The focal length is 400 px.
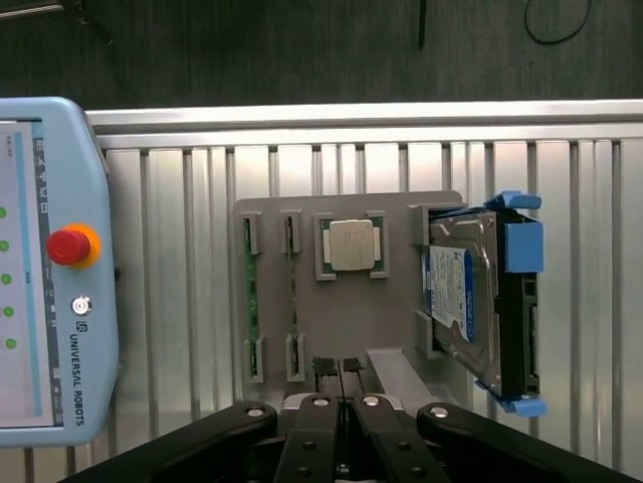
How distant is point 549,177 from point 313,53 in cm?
102.2

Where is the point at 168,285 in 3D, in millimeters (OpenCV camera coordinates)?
(-142, 36, 367)

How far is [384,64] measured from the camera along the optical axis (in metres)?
1.214

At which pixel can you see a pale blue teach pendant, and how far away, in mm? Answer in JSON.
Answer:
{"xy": [75, 382], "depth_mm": 333}

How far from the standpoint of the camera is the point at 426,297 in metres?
0.344

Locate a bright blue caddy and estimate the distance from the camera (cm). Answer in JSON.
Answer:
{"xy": [524, 247], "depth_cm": 20.6}

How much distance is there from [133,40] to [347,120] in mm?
1156

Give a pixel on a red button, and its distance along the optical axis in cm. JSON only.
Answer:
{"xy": [69, 245], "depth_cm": 30.7}

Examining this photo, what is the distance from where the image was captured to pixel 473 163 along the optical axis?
14.41 inches

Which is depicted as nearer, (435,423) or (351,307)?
(435,423)

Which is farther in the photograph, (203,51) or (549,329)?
(203,51)

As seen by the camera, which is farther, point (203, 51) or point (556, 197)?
point (203, 51)

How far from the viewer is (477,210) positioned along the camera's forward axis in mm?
239

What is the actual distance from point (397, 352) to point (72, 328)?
0.281 metres

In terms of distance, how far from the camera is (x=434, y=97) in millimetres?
1216

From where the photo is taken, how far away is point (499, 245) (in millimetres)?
210

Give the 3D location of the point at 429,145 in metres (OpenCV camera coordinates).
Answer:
(0.101, -0.093, 0.365)

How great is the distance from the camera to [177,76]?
3.952 ft

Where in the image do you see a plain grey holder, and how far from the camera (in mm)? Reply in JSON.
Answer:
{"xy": [332, 312], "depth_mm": 359}

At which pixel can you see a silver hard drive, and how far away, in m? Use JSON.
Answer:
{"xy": [467, 291], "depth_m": 0.249}

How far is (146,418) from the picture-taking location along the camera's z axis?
368 mm

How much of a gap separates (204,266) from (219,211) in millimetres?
52
